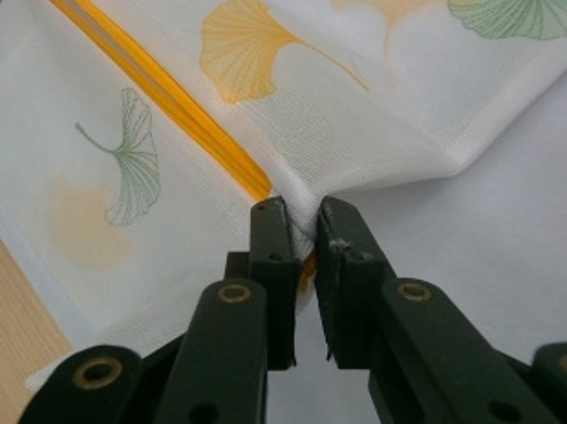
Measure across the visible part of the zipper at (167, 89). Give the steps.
Real span ~ 1.3 cm
Opposite edges: (155, 102), (176, 81)
Span in the image = sqrt((176 - 155)**2 + (102 - 81)**2) = 30 px
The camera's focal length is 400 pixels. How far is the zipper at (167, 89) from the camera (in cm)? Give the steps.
Distance = focal length * real span / span in the image = 400 * 1.3 / 30 = 17.3 cm
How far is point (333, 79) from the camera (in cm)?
15.7
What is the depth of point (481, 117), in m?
0.144
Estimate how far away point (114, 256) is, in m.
0.171
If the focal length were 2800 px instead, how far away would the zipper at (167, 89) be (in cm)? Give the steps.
Distance = focal length * real span / span in the image = 2800 * 1.3 / 30 = 121.3 cm
